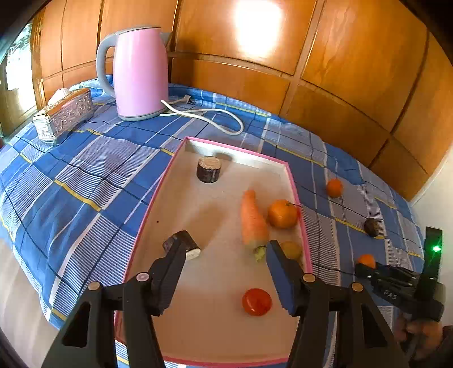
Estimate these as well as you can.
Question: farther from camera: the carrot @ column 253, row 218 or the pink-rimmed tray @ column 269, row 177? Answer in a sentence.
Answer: Of the carrot @ column 253, row 218 and the pink-rimmed tray @ column 269, row 177, the camera is farther from the pink-rimmed tray.

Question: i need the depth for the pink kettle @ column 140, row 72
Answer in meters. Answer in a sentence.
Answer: In this image, the depth of the pink kettle @ column 140, row 72 is roughly 0.278 m.

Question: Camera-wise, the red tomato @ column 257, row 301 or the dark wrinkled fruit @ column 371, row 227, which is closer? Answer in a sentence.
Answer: Weighing the red tomato @ column 257, row 301 against the dark wrinkled fruit @ column 371, row 227 for camera distance, the nearer is the red tomato.

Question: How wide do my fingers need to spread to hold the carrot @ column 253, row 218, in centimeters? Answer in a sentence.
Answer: To grasp the carrot @ column 253, row 218, the gripper must open about 3.0 cm.

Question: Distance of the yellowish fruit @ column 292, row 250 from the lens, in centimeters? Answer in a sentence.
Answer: Along the camera's viewing axis, the yellowish fruit @ column 292, row 250 is 19.0 cm out.

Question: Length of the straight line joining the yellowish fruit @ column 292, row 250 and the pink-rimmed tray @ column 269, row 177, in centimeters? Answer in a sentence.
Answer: Taking depth into account, the yellowish fruit @ column 292, row 250 and the pink-rimmed tray @ column 269, row 177 are 14.7 cm apart.

